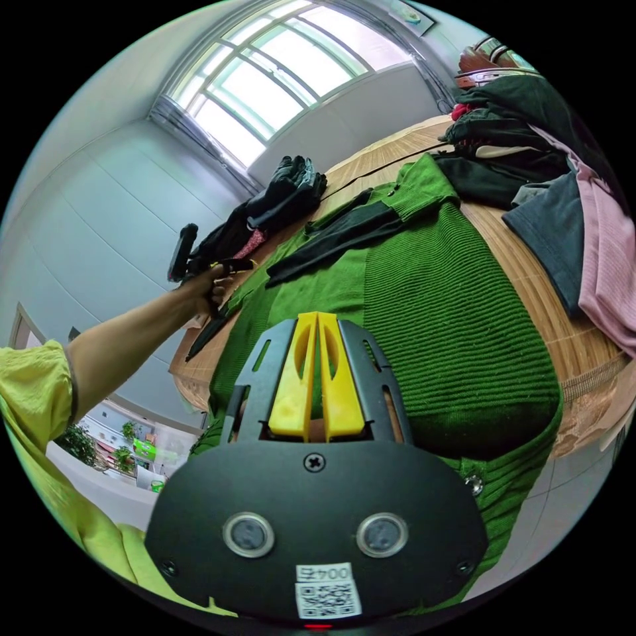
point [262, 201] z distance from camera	767 mm
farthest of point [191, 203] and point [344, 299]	Point [191, 203]
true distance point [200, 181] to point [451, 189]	3209 mm
